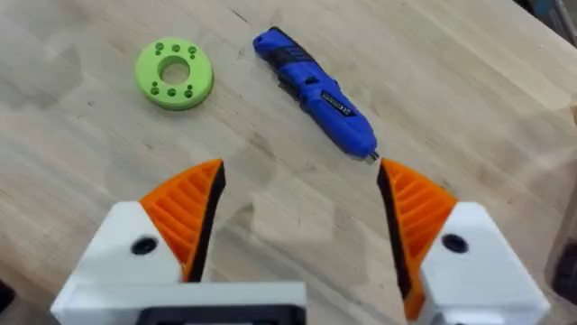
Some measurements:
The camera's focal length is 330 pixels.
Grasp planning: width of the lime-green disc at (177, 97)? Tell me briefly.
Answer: The lime-green disc at (177, 97) measures 8.9 centimetres across.
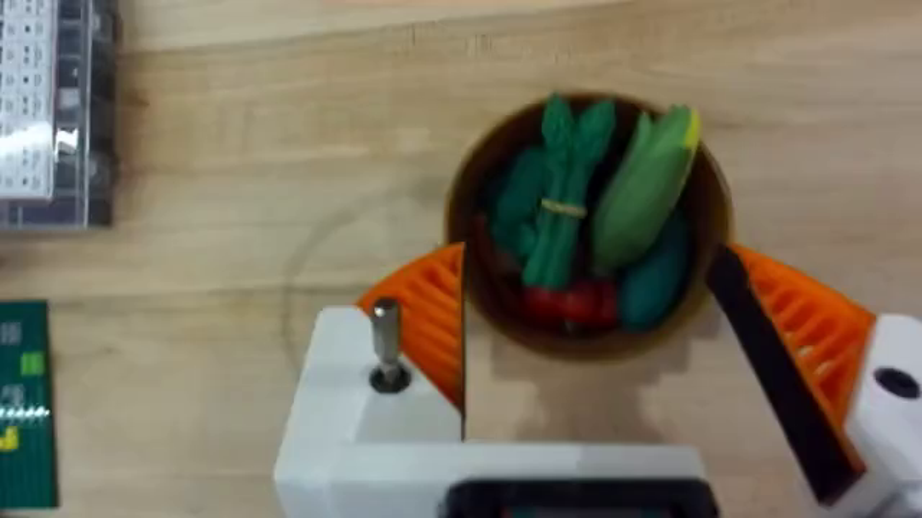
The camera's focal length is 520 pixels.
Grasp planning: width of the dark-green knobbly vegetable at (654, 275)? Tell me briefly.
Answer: The dark-green knobbly vegetable at (654, 275) measures 2.9 centimetres across.
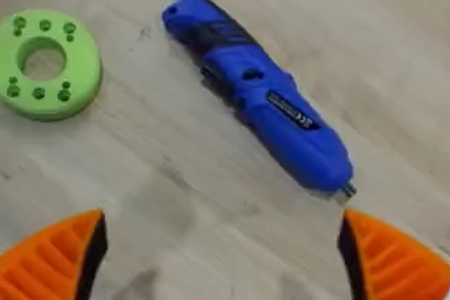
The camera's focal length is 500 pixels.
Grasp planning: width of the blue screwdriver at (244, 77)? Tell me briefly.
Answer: The blue screwdriver at (244, 77) measures 5.5 centimetres across.
